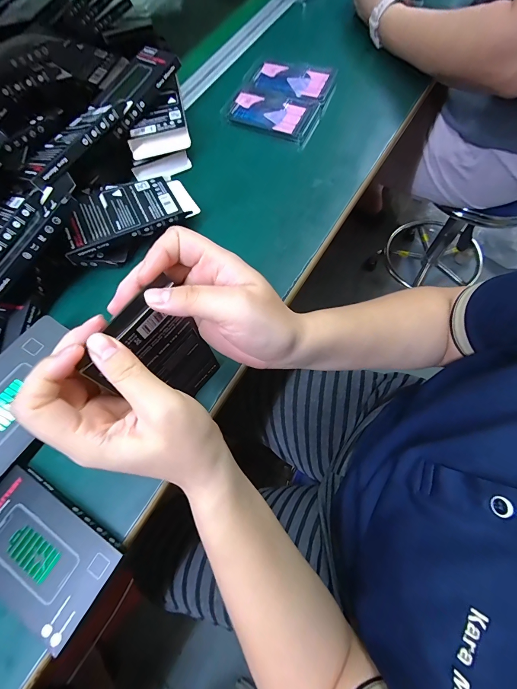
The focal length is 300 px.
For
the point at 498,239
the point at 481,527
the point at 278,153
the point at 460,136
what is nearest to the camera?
the point at 481,527

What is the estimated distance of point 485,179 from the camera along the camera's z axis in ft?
1.914

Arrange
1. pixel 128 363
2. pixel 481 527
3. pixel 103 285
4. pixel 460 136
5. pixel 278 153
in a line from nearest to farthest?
pixel 128 363, pixel 481 527, pixel 103 285, pixel 278 153, pixel 460 136

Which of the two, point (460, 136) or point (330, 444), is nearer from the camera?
point (330, 444)

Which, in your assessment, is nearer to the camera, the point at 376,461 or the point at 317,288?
the point at 376,461

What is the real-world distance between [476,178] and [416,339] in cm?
50.7

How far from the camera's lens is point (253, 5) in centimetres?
60.9

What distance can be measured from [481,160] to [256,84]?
42.4 cm

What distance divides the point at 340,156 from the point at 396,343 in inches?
11.36

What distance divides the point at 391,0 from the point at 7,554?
80.1cm

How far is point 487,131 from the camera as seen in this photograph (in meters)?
0.522

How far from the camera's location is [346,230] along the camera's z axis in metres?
1.124

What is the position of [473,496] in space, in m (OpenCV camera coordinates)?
(0.143, 0.101, 0.203)

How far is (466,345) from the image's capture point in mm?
291

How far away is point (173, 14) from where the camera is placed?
569mm

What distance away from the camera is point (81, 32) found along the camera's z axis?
451mm

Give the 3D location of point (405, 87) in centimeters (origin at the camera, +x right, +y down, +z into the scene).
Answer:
(21.1, -36.9, 43.7)

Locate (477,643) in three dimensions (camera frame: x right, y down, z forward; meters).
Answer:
(0.122, 0.166, 0.169)

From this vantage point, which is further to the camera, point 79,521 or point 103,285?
point 103,285

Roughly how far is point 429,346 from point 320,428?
22.2 cm

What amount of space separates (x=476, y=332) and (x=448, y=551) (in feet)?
0.595

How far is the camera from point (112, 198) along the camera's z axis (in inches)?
14.01

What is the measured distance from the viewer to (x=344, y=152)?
16.55 inches
